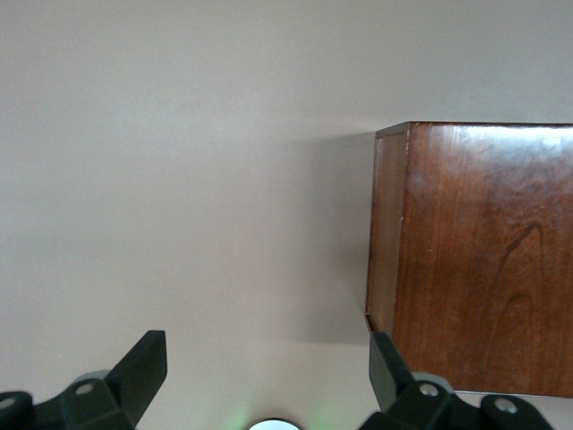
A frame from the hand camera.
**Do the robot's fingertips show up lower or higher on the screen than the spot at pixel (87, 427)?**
higher

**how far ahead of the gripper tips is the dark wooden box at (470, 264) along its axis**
0.254 meters

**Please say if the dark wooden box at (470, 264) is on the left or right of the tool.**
right

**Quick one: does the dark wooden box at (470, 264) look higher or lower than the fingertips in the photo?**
higher

